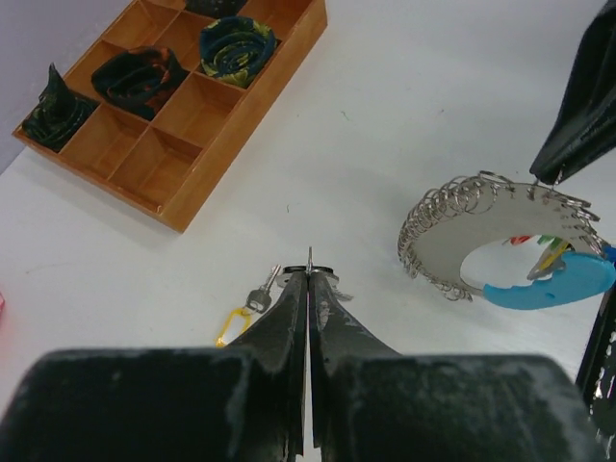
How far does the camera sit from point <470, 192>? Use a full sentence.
Measured from the camera, point <470, 192> is 22.6 cm away.
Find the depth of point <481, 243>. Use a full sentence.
Relative to the camera, point <481, 243> sits at a depth of 25.3 cm.
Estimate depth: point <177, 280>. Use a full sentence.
Measured from the camera, point <177, 280> is 40.3 cm away.
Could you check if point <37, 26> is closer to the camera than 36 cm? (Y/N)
N
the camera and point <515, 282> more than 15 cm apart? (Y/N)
Y
